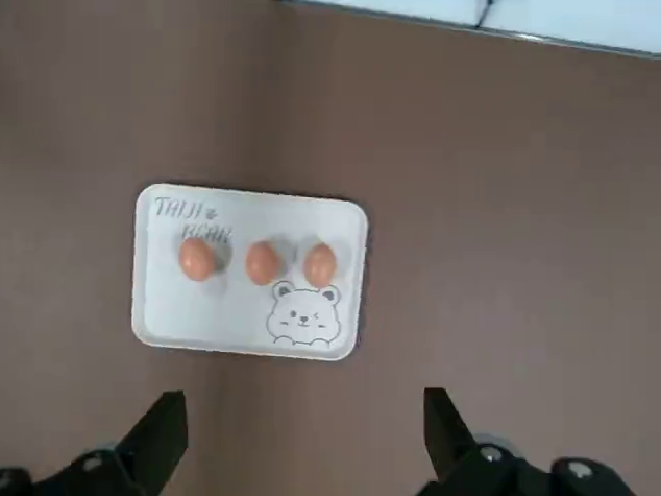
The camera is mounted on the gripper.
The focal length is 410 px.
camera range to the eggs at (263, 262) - 52 centimeters.
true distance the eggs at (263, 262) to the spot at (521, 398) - 42 centimeters.
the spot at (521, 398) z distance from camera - 58 centimeters.
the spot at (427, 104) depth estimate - 54 centimeters.
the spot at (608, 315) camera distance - 57 centimeters.
